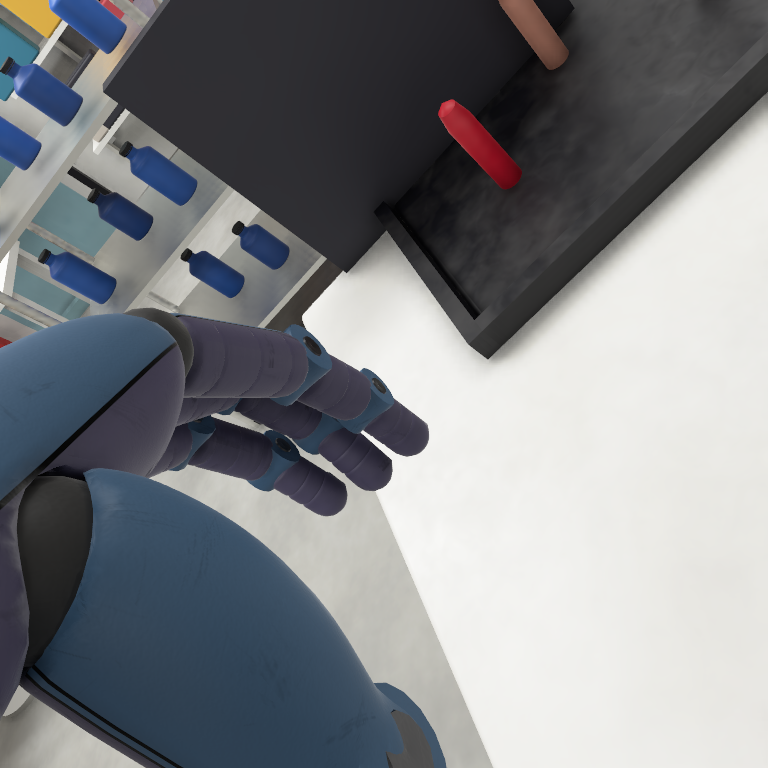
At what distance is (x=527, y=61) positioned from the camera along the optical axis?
89.4 centimetres

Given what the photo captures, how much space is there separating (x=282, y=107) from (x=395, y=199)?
0.646 ft

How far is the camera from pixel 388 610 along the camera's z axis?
1714 millimetres

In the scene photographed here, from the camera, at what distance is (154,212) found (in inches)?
87.54

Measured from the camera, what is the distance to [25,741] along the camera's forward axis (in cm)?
261.0

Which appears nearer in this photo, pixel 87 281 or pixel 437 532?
pixel 437 532

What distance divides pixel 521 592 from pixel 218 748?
55.0 centimetres

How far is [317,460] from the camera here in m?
2.152

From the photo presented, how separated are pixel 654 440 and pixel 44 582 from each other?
563mm

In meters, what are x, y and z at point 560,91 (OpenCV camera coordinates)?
(0.205, -0.340, 0.824)

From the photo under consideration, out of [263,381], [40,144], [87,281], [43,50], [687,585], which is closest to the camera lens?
[263,381]

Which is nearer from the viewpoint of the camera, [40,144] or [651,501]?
[651,501]

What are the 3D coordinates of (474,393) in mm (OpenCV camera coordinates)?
(94, 10, 736)

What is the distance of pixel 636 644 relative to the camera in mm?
518

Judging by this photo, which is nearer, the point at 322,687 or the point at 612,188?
the point at 322,687

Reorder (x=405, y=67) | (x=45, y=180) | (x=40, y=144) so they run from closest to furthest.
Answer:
(x=405, y=67), (x=45, y=180), (x=40, y=144)

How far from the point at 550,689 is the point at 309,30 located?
71.1 centimetres

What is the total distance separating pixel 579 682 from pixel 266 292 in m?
1.867

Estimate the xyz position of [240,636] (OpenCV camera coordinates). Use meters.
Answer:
(-0.017, 0.030, 0.084)

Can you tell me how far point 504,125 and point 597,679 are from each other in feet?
2.090

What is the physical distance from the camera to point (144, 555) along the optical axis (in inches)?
3.21

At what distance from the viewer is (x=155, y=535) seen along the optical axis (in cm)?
8.3

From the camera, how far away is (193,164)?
7.109ft
